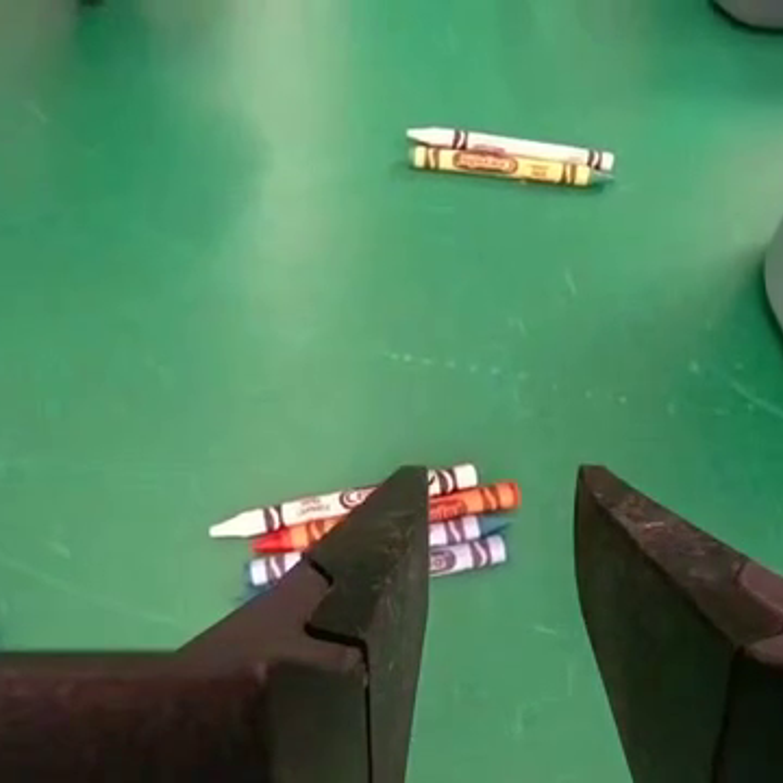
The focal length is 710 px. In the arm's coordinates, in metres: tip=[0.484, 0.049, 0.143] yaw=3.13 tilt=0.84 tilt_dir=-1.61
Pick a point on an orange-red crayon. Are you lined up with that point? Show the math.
Orange-red crayon: at (492, 499)
Spot straight below the gripper: (469, 639)
Error right in the picture ≈ 0.008 m
Error up in the picture ≈ 0.046 m
Picture right, in the arm's axes = (cos(yaw), sin(yaw)) = (cos(3.13), sin(3.13)) = (-1.000, 0.012)
Picture up, in the arm's axes = (-sin(yaw), cos(yaw)) = (-0.012, -1.000)
Move = error right * picture right + error up * picture up = 0.008 * (-1.000, 0.012) + 0.046 * (-0.012, -1.000) = (-0.009, -0.046) m
Target = tip + move = (0.484, 0.049) + (-0.009, -0.046) = (0.475, 0.003) m
Distance to move = sqrt((-0.009)^2 + (-0.046)^2) = 0.047 m
Lined up (within 0.02 m)? 0.047 >= 0.02, so no
